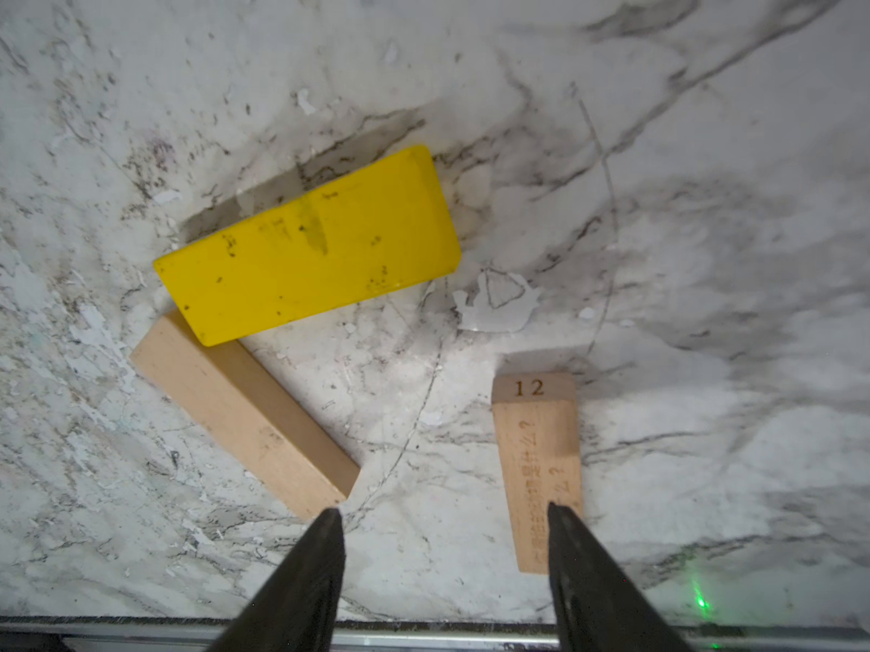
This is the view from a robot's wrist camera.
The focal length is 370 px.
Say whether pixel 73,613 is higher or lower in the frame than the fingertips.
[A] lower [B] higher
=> [A] lower
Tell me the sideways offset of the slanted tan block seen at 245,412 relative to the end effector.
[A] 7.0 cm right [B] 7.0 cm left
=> [B] 7.0 cm left
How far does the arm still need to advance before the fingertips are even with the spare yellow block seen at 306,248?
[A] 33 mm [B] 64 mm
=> [A] 33 mm
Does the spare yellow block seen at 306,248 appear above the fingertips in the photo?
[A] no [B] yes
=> [B] yes
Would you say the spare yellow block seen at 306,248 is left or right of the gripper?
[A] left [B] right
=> [A] left
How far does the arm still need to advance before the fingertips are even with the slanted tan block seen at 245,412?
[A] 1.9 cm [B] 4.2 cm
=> [B] 4.2 cm
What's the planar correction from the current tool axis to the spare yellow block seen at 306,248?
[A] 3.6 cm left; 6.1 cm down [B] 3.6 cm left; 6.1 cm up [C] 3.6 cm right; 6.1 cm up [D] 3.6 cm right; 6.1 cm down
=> [B] 3.6 cm left; 6.1 cm up
